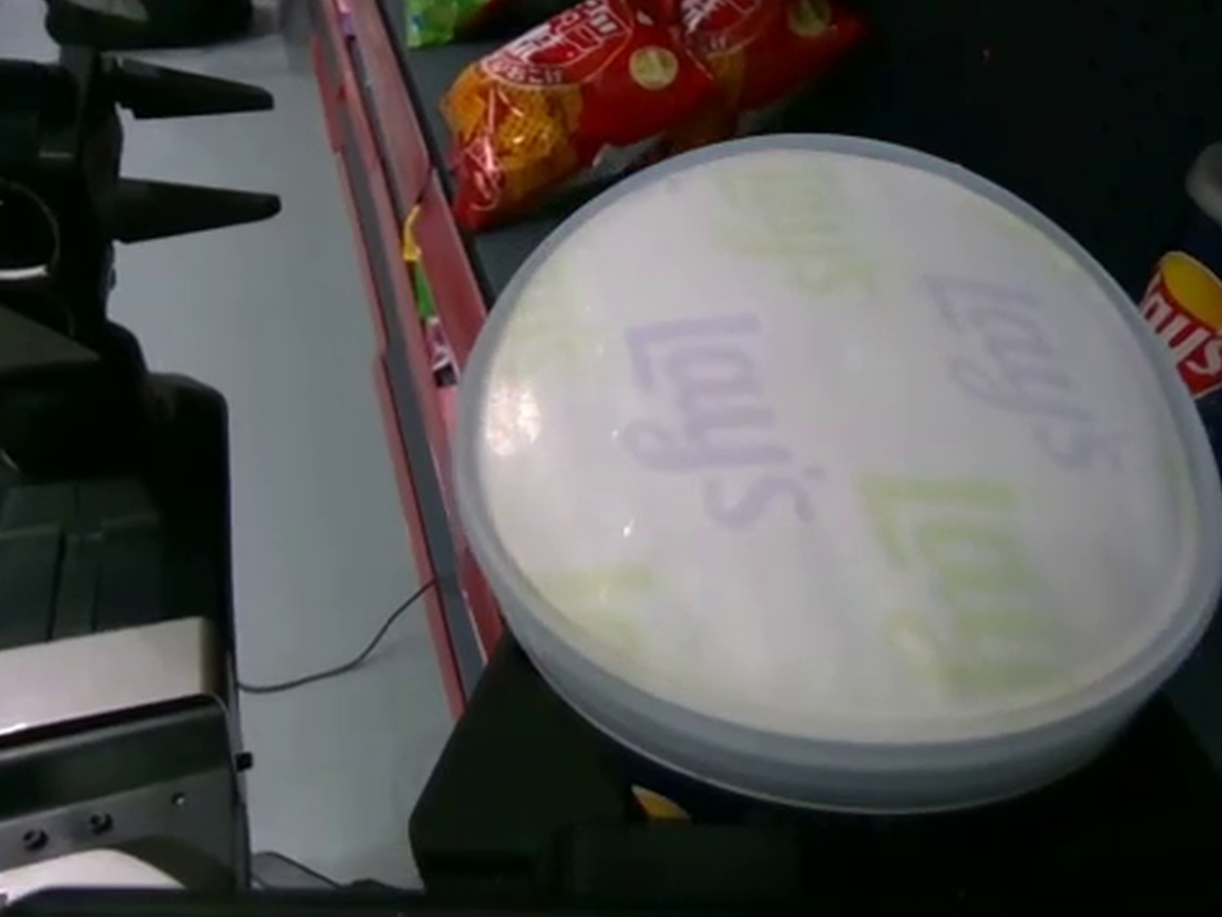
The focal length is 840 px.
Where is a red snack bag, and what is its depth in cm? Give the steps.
Pixel: (566, 106)
Endpoints: (449, 162), (684, 45)
Size in pixels = sqrt((684 - 449)^2 + (162 - 45)^2) = 263 px
True size: about 16.8 cm
Depth = focal length * true size / size in pixels = 840 * 16.8 / 263 = 53.7 cm
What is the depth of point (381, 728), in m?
1.17
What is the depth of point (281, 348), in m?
1.65
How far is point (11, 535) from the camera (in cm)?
43.6
